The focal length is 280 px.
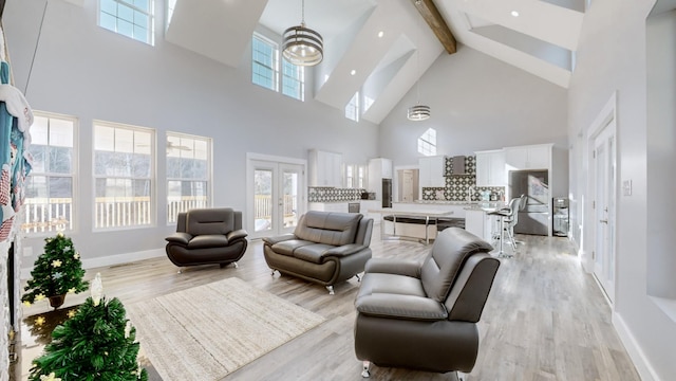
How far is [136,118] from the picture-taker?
4.80m

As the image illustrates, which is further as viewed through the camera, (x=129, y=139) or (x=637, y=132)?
(x=129, y=139)

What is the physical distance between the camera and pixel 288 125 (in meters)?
7.46

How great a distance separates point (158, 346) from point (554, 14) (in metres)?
6.91

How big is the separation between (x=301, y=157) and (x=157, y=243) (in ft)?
13.4

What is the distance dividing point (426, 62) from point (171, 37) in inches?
306

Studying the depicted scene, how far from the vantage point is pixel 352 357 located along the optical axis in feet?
6.78

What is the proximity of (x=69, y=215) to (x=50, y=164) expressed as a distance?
2.63 feet

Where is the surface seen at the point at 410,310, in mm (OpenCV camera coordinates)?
(455, 753, 1734)

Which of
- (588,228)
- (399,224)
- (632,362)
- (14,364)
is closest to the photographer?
(14,364)

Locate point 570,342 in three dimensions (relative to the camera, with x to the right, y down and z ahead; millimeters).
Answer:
(1924, 1252, 2279)

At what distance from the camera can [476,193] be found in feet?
29.0

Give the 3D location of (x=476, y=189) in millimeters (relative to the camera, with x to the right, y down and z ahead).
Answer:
(4463, -17, 8867)

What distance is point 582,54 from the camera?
4434mm

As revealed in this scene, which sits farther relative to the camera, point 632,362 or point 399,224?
point 399,224

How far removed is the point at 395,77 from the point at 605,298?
8116 millimetres

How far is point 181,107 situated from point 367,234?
4.37 metres

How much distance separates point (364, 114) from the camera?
10.1 m

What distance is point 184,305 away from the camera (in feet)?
9.64

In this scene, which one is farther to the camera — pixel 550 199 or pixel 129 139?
pixel 550 199

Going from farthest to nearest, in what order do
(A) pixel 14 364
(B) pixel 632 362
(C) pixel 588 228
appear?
1. (C) pixel 588 228
2. (B) pixel 632 362
3. (A) pixel 14 364

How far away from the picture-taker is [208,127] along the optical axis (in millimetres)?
5750

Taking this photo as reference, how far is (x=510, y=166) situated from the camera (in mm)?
7910
